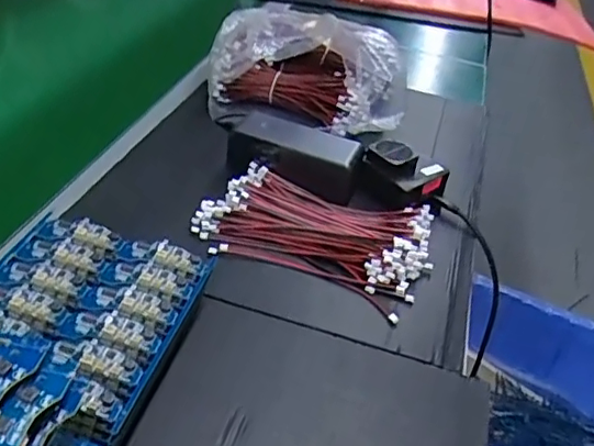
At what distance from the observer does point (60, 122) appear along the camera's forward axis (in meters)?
1.429

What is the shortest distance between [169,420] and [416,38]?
0.901 m

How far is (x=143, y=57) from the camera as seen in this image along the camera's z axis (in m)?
1.416

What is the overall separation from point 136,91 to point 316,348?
1127mm

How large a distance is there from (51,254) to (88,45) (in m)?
1.032

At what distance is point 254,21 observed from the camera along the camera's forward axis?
0.760 m

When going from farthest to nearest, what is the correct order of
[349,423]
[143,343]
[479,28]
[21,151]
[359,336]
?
1. [21,151]
2. [479,28]
3. [359,336]
4. [349,423]
5. [143,343]

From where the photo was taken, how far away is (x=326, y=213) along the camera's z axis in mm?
565

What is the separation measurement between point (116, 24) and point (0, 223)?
56.5 cm

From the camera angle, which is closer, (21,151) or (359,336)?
(359,336)

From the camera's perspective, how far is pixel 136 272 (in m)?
0.435

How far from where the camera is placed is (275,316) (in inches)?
18.98

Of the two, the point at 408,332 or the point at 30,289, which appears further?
the point at 408,332

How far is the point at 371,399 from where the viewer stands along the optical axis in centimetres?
44.4

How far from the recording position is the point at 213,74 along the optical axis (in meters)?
0.717

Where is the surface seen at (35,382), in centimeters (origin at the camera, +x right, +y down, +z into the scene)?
(-11.2, 6.9, 26.4)

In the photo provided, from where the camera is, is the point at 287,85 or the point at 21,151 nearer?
the point at 287,85

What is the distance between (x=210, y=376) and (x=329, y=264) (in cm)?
15.1

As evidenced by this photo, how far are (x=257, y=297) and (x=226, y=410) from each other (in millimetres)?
103

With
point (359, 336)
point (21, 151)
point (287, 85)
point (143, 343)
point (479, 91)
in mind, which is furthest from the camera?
point (21, 151)

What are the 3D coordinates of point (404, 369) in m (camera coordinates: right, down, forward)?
(0.081, 0.110, 0.461)

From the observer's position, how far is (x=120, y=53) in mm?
1381

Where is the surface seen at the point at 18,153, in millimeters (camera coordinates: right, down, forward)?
(-656, -164, 1441)
